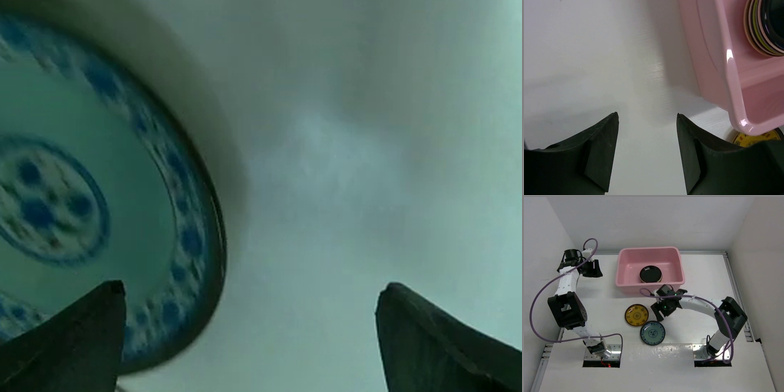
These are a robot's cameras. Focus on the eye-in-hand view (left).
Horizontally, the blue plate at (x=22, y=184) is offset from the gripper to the left.
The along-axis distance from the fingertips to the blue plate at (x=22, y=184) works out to 60 mm.
